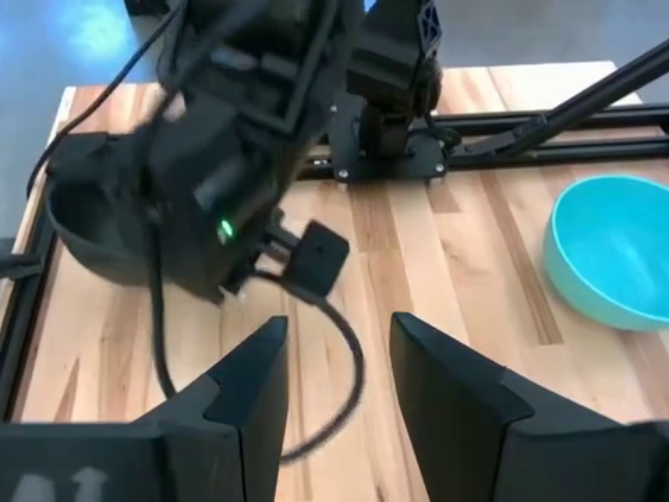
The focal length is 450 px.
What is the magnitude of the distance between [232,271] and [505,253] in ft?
1.058

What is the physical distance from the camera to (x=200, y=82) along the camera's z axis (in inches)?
8.22

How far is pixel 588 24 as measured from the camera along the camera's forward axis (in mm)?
2296

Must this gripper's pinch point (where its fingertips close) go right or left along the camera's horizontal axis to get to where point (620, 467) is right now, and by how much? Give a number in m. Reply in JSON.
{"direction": "right", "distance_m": 0.025}

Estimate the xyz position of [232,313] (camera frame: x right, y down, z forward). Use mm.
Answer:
(-98, 59, 421)

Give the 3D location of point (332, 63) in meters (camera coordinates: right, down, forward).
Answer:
(-0.001, -0.086, 0.209)

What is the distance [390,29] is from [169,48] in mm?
231

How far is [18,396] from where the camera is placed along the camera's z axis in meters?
0.363

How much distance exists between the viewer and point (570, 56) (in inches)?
84.25

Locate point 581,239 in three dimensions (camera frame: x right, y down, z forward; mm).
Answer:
(242, -12, 464)

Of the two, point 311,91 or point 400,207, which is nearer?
point 311,91

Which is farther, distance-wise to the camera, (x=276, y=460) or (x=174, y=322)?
(x=174, y=322)

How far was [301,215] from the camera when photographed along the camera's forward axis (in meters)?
0.488

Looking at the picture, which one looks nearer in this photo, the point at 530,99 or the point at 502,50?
the point at 530,99

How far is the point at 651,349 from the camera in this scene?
0.430 metres

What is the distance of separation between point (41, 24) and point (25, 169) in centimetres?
99.4

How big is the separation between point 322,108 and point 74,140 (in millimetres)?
408

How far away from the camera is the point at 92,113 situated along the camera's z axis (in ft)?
1.802

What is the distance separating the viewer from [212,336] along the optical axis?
0.407 m

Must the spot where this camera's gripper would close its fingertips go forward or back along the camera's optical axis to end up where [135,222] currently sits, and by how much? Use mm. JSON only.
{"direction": "forward", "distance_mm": 98}

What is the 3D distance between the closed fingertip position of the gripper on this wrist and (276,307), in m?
0.324

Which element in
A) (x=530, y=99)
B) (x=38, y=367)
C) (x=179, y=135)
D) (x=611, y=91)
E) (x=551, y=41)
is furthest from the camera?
(x=551, y=41)

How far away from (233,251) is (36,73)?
2.246m

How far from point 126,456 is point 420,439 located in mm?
66

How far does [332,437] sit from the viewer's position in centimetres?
36.8

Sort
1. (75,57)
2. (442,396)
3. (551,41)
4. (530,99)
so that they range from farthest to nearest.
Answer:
(551,41), (75,57), (530,99), (442,396)

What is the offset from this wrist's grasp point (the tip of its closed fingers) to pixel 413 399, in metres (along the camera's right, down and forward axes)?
(0.015, 0.010, -0.018)
